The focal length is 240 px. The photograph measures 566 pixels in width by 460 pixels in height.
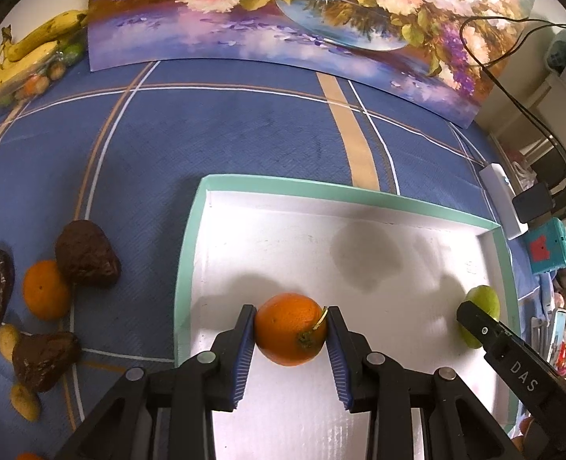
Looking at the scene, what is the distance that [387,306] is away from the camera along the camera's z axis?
14.8 centimetres

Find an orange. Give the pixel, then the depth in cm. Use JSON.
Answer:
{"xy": [290, 329], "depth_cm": 9.2}

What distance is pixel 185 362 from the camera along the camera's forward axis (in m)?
0.067

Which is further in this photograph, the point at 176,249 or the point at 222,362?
the point at 176,249

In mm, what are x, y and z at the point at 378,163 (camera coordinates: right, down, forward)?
(83, -59, 194)

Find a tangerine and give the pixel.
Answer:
(44, 290)

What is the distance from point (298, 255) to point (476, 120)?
1.864 feet

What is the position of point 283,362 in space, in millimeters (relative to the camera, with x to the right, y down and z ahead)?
(0, 58, 96)

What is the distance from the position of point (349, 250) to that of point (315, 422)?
112 millimetres

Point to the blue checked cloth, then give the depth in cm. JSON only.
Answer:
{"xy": [244, 127], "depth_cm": 17.8}

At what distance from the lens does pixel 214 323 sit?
11.9 centimetres

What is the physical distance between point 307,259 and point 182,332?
0.278 feet

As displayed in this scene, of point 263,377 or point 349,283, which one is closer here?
point 263,377

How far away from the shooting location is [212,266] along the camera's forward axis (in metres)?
0.131

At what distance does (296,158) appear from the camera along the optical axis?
17.4 cm

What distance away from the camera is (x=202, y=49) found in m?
0.210

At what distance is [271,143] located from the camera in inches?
6.94

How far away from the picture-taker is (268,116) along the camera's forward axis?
18.9 cm

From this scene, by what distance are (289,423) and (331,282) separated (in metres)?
0.090

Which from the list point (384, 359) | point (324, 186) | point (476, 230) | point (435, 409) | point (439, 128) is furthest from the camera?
point (439, 128)
